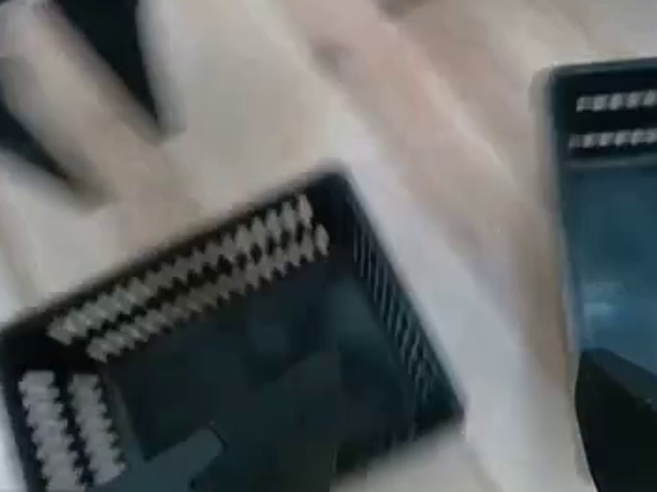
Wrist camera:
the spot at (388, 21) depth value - 13.0 inches.
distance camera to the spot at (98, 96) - 13.8 inches.
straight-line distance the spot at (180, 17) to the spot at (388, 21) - 4.7 inches.
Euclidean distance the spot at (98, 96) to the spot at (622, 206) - 11.1 inches.
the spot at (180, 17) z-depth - 14.2 inches.
